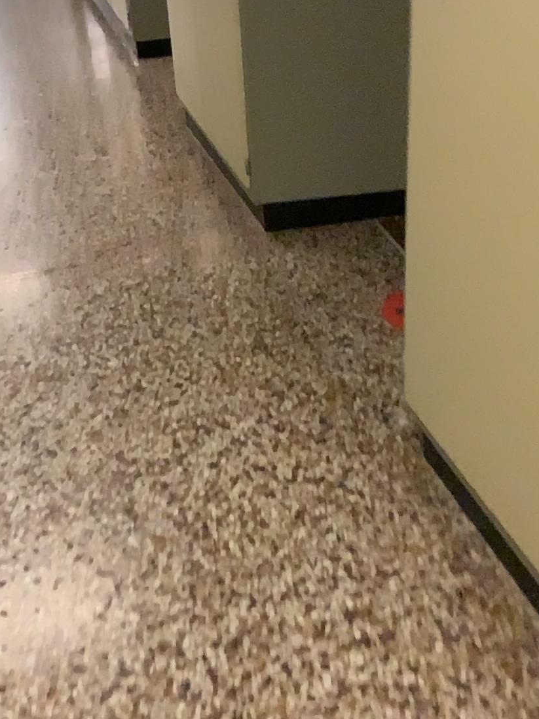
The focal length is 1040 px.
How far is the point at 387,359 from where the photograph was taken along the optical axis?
262cm

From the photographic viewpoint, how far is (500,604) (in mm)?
1858

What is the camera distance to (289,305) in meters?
2.92

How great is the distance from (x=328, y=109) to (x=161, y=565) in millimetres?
1714

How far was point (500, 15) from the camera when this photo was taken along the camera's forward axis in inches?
58.5

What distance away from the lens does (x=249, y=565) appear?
6.55ft

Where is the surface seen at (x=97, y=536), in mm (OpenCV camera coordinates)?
(-350, 360, 2106)

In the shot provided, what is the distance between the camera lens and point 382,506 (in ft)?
6.98

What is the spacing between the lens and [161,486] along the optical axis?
224 cm

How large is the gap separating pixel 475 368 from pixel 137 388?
1.05 meters

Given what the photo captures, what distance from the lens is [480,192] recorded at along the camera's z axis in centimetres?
166

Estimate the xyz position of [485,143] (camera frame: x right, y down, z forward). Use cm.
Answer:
(33, -33, 161)

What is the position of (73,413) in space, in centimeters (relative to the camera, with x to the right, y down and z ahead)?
(-48, 13, 251)

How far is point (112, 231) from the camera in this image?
11.4 feet
